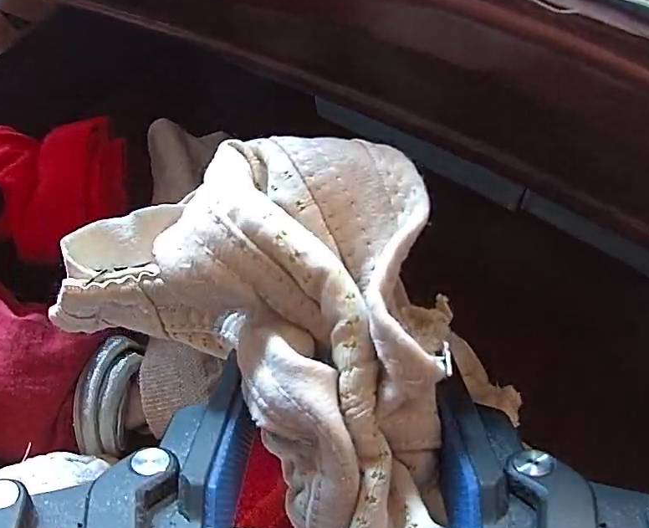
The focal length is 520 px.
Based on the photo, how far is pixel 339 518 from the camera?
3.40 inches

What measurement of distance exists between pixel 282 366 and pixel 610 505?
0.060 meters

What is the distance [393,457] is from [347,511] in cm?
1.3

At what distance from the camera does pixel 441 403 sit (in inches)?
3.66

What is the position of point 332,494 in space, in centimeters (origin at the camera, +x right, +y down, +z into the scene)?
(0.1, 4.1, 8.5)

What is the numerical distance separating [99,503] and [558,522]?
66 millimetres

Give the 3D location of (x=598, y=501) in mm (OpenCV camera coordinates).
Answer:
(43, 39, 67)

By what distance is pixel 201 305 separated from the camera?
0.097 metres

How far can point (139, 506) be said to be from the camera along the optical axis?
66 mm

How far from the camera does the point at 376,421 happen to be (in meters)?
0.087

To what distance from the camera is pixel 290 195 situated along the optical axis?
0.310 ft

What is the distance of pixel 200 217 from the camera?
3.61 inches

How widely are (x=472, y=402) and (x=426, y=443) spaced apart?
1.2 cm

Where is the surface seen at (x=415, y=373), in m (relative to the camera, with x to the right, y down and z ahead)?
(0.015, 0.019, 0.086)

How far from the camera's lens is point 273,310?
0.302ft

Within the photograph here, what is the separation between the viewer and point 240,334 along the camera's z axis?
9.3 cm

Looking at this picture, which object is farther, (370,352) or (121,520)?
(370,352)

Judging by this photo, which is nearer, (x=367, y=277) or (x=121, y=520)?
(x=121, y=520)

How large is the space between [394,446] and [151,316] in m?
0.055

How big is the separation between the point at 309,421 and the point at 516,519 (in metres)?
0.038
